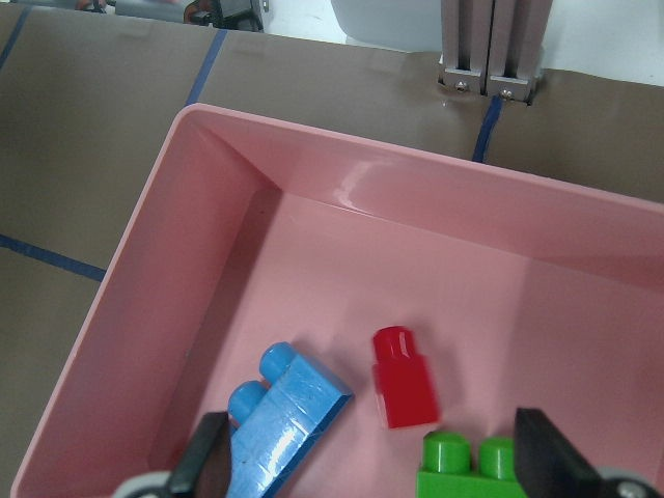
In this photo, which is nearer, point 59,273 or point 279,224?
point 279,224

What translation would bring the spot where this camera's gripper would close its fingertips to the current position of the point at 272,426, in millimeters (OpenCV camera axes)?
(-49, 50, 131)

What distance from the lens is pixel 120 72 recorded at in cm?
44.5

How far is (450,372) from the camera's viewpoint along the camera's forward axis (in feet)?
1.00

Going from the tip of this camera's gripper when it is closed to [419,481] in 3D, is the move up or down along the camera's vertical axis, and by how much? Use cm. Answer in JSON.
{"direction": "down", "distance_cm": 7.0}

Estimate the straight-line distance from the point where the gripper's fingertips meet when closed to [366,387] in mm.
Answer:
159

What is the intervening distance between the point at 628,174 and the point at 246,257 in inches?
10.53

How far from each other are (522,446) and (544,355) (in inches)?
6.75

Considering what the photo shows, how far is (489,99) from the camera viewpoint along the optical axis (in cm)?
34.8

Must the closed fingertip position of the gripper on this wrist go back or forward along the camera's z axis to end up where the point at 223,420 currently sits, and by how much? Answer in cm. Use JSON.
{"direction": "back", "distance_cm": 2.1}

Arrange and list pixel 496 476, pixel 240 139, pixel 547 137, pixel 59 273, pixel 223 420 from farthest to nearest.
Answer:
pixel 59 273 → pixel 547 137 → pixel 240 139 → pixel 496 476 → pixel 223 420

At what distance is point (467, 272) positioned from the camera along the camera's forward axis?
12.56 inches

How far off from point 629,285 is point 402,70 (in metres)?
0.22

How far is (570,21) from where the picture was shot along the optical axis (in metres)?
0.40

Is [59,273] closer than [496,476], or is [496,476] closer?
[496,476]

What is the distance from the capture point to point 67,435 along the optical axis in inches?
10.58

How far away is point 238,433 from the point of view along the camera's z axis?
296 millimetres

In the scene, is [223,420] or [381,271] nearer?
[223,420]

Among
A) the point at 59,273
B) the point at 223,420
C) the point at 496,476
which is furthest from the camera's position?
the point at 59,273

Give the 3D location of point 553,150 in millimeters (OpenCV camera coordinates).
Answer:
(150, -67, 329)

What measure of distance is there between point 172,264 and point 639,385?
29.2cm

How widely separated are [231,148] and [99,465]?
0.21m

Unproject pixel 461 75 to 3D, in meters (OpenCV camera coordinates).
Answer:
(0.088, -0.120, 0.333)

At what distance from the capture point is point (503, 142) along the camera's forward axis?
1.111 ft

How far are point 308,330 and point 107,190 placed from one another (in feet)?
0.72

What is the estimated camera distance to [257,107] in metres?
0.40

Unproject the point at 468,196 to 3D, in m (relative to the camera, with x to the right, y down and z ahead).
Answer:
(0.073, -0.028, 0.261)
